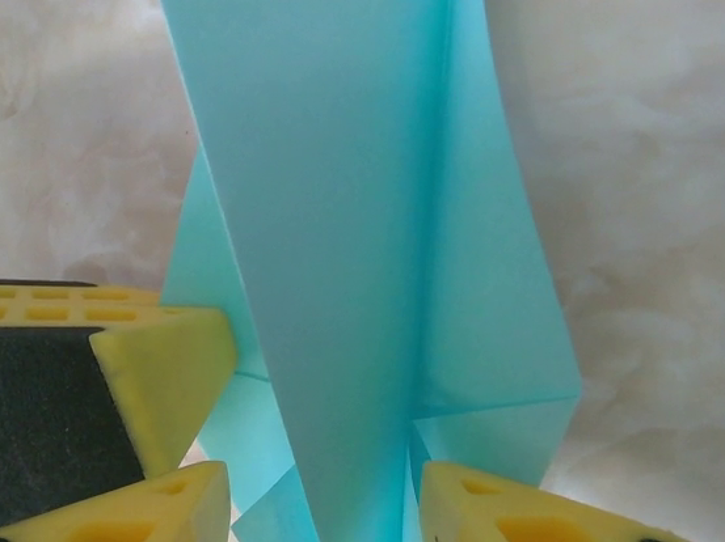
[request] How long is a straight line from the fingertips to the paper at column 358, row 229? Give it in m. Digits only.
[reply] 0.046
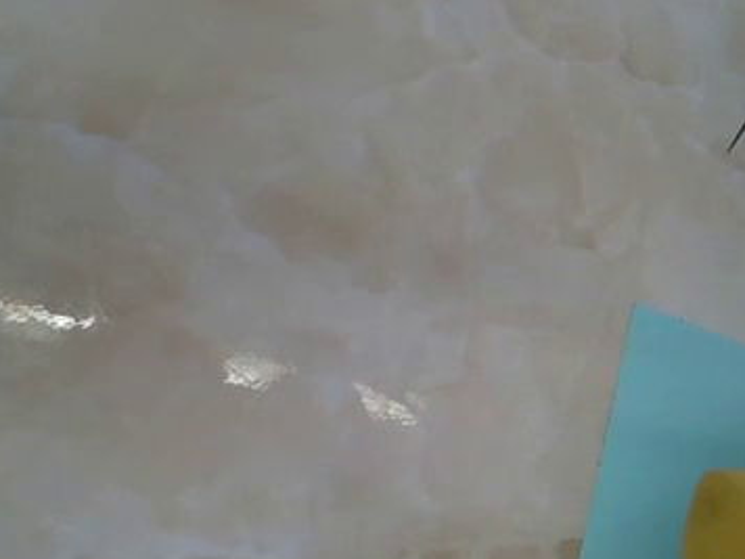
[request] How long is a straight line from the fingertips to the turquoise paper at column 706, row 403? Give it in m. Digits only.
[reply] 0.152
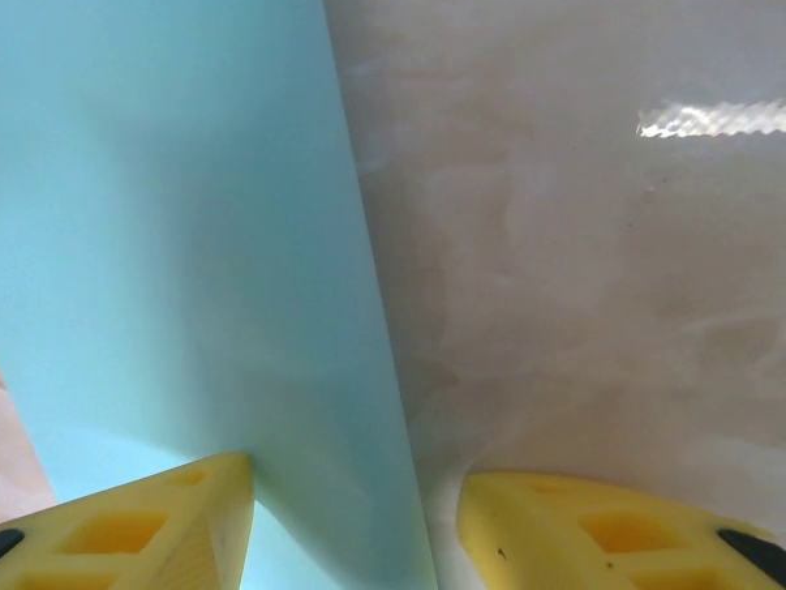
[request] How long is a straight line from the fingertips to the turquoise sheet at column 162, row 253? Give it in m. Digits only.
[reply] 0.053
